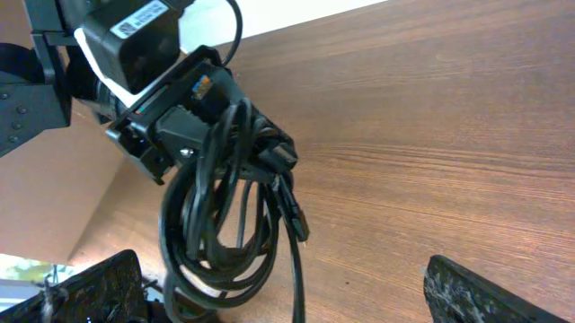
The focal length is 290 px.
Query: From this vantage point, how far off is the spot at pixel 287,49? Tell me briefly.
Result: Seen from the camera, the spot at pixel 287,49 lies at a depth of 77.4 cm.
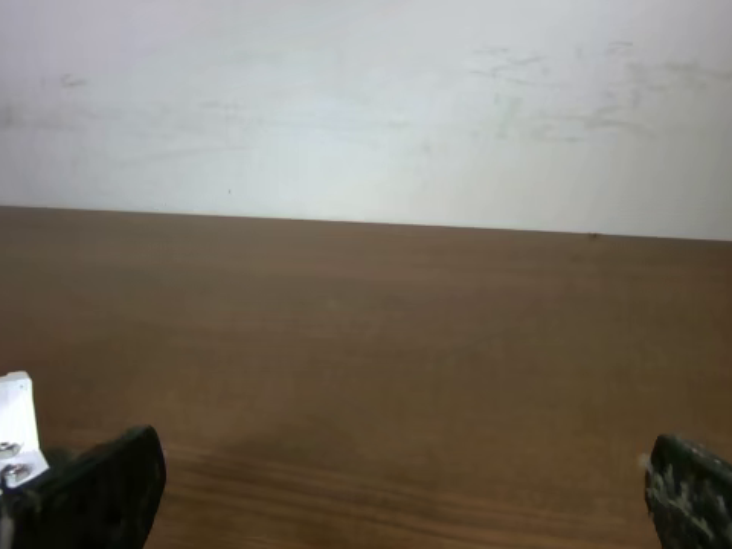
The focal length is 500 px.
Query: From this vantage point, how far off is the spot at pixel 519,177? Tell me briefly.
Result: Seen from the camera, the spot at pixel 519,177 lies at a depth of 57.7 cm.
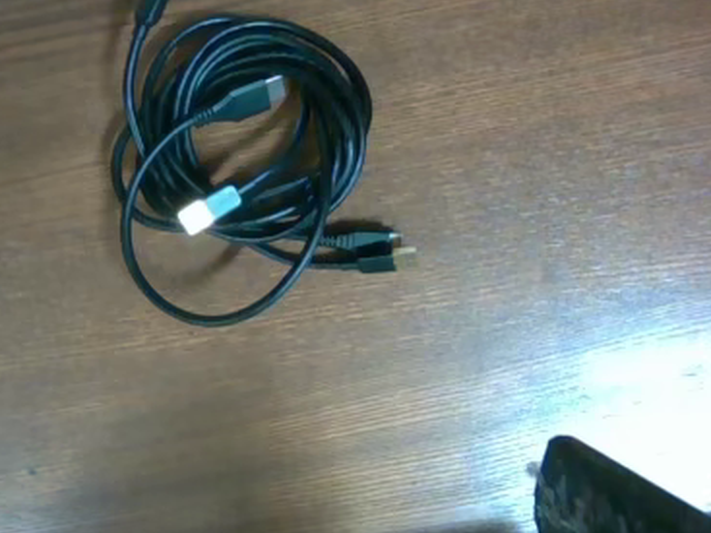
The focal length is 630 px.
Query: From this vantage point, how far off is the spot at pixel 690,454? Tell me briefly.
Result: Seen from the camera, the spot at pixel 690,454 lies at a depth of 35.3 cm.
